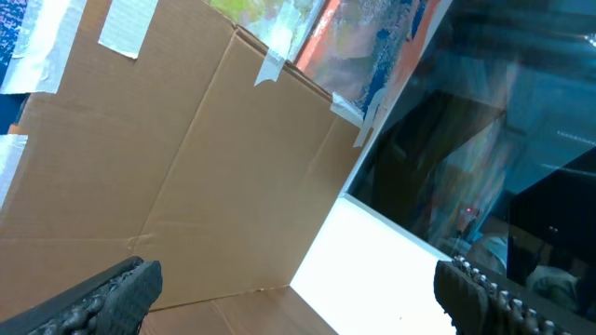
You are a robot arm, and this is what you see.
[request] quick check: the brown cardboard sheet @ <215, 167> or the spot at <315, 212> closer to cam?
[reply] brown cardboard sheet @ <215, 167>
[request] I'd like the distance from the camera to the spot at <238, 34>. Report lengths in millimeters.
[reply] 483
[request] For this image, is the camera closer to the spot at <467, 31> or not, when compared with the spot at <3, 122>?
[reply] No
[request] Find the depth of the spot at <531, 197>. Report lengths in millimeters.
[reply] 738
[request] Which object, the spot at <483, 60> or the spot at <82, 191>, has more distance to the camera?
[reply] spot at <483, 60>
